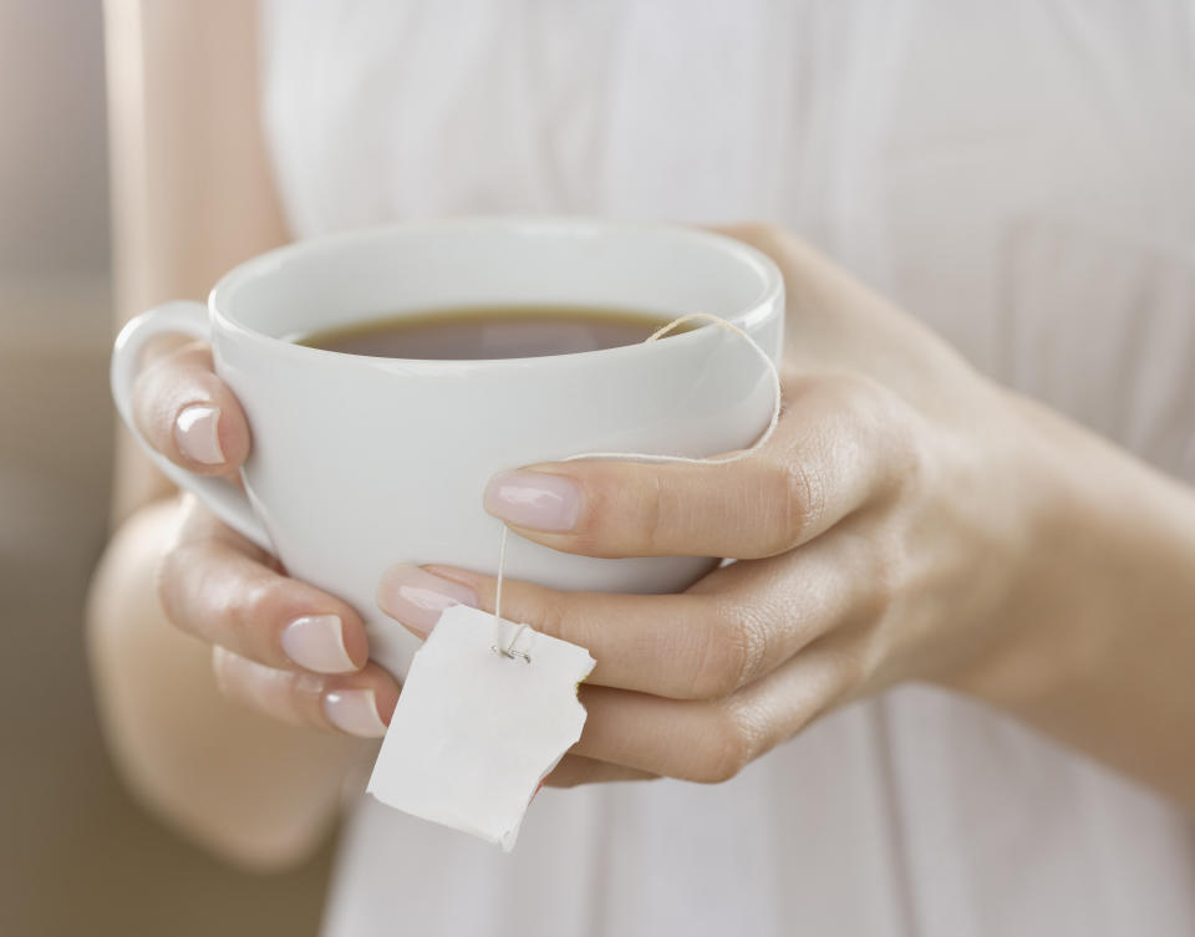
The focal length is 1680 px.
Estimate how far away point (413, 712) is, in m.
0.279
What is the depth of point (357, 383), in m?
0.280
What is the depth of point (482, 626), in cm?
28.5
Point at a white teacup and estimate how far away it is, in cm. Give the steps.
Location: (461, 417)
Edges: (147, 447), (779, 337)
Apparent size = √((779 − 147)² + (447 − 337)²) = 642 px
Physical size ≈ 11.3 cm
Depth = focal length × physical size / apparent size = 1680 × 11.3 / 642 = 29.6 cm
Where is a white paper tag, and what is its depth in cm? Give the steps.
Location: (479, 724)
Edges: (425, 816), (534, 632)
Apparent size = √((534 − 425)² + (816 − 632)²) = 214 px
Physical size ≈ 3.6 cm
Depth = focal length × physical size / apparent size = 1680 × 3.6 / 214 = 28.3 cm
